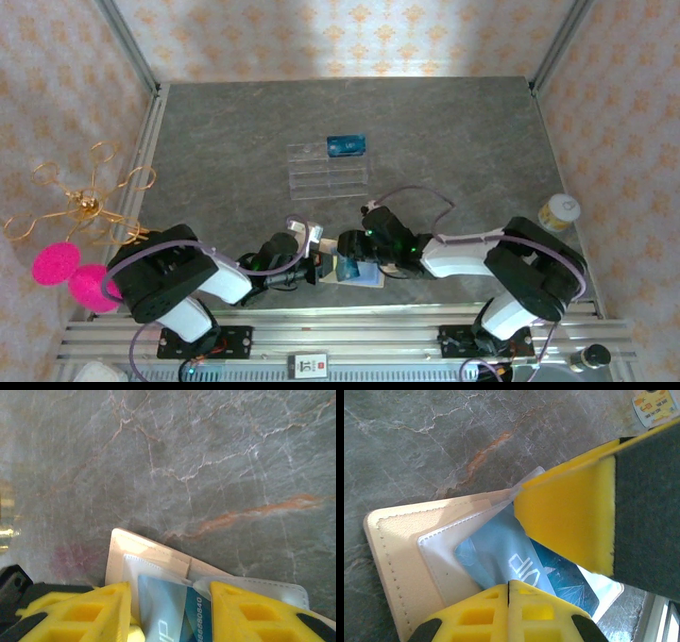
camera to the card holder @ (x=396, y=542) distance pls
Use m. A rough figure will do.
Looks like 0.08 m.

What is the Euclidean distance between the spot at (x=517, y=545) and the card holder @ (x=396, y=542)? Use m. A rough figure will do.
Roughly 0.05 m.

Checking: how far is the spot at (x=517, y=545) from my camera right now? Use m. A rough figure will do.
0.11 m, roughly.

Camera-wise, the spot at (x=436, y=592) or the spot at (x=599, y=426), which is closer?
The spot at (x=436, y=592), by the look of it.

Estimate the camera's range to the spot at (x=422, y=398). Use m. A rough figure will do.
Its depth is about 0.11 m.

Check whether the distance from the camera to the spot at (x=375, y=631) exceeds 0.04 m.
Yep

